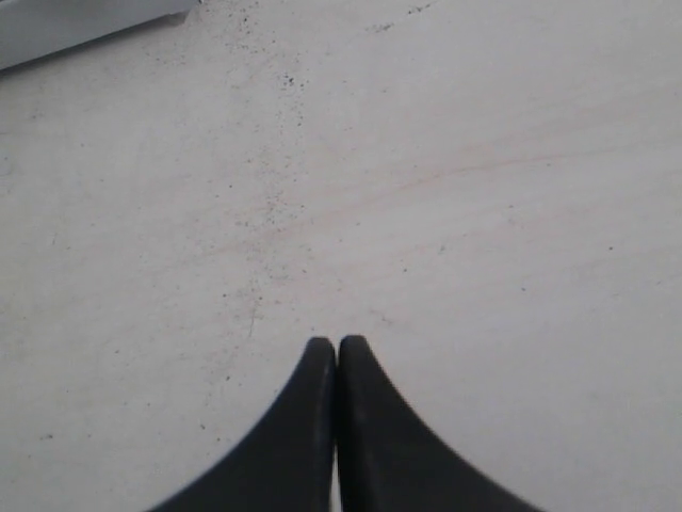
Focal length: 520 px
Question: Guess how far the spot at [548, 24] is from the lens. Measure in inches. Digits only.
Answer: 8.0

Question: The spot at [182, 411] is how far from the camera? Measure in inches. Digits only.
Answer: 7.4

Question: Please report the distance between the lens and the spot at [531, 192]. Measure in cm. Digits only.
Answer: 18.7

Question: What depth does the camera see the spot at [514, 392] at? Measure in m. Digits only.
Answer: 0.170

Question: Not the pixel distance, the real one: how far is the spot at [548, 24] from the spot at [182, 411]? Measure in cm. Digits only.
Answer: 19.9

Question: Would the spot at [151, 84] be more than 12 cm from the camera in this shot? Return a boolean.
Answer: true

